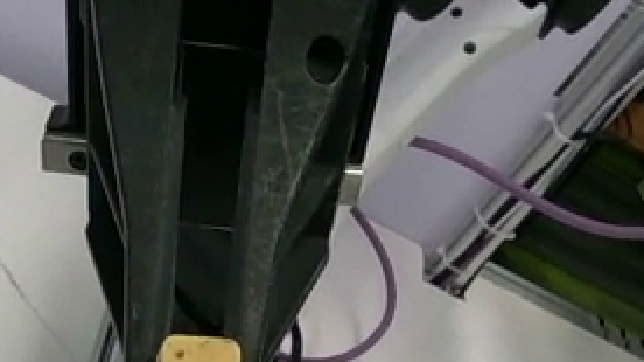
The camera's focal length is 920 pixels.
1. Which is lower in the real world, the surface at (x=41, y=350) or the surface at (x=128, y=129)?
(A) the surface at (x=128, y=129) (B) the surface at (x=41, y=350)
(B) the surface at (x=41, y=350)
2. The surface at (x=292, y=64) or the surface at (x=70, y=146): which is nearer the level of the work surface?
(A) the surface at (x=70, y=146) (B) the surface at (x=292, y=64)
(A) the surface at (x=70, y=146)
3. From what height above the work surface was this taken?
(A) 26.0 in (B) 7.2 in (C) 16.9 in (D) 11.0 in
(C) 16.9 in
